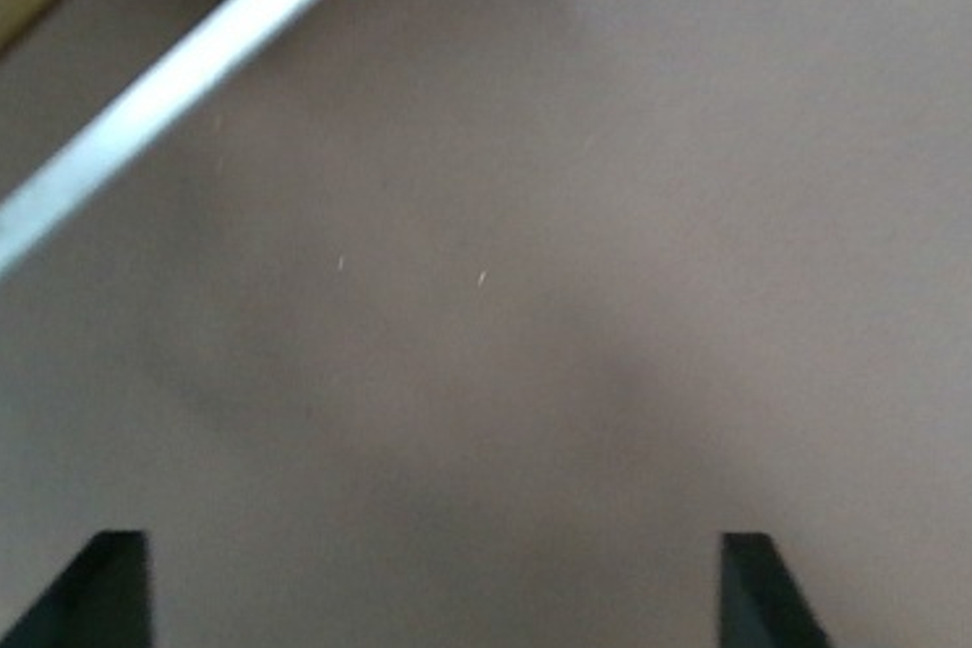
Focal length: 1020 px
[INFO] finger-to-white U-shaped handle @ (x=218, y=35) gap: 9.3 centimetres
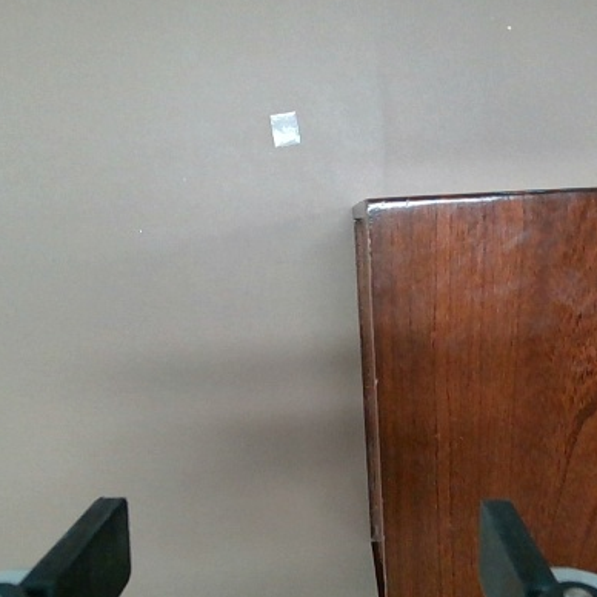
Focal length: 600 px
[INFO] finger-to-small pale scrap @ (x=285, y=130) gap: 44.8 centimetres
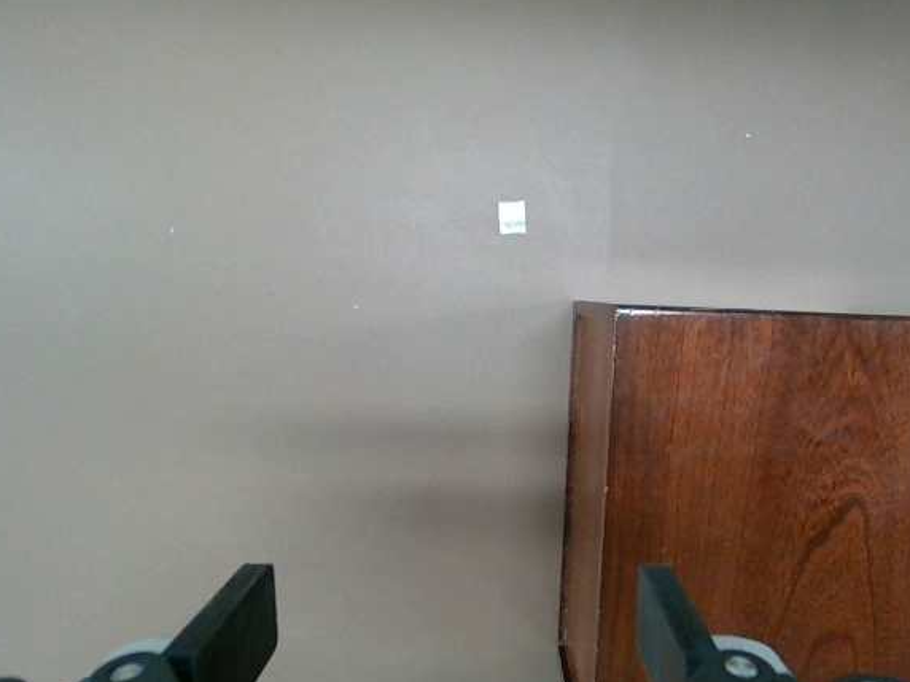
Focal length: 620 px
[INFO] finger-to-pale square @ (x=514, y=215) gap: 44.5 centimetres
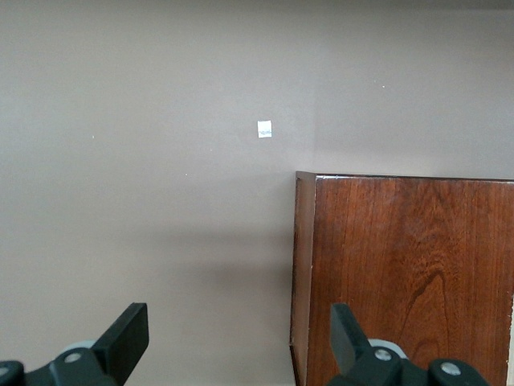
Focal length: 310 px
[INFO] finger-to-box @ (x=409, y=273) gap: 29.0 centimetres
